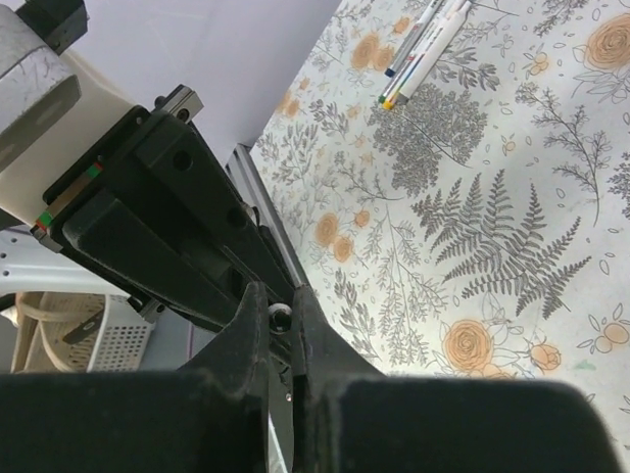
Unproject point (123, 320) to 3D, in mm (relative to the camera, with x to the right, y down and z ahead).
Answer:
(-347, 151, 774)

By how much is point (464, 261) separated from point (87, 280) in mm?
362

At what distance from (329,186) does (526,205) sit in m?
0.238

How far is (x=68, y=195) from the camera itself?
0.149 metres

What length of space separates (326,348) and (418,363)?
12.12 inches

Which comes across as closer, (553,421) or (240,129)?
(553,421)

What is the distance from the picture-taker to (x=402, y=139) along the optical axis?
451 millimetres

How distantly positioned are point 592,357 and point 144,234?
0.898 ft

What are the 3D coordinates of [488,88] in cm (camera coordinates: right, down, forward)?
(14.7, -12.7, 38.8)

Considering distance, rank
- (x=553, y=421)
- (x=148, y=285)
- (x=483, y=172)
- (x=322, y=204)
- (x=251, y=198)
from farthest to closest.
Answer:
1. (x=251, y=198)
2. (x=322, y=204)
3. (x=483, y=172)
4. (x=148, y=285)
5. (x=553, y=421)

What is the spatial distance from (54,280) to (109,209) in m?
0.348

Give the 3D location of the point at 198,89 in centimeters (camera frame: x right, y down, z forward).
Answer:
(-17.8, -22.4, 66.3)

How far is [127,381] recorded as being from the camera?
0.111 ft

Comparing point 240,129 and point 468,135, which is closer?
point 468,135

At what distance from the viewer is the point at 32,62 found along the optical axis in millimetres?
104

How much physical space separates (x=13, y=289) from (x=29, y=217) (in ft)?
1.146

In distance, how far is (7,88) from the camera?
0.336 ft

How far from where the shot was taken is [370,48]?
52.9 cm

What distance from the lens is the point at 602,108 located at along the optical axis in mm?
313

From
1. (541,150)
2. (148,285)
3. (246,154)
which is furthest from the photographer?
(246,154)

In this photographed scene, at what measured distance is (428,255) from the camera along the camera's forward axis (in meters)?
0.394

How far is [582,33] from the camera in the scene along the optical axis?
33.7 centimetres

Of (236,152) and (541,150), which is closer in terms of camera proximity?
(541,150)
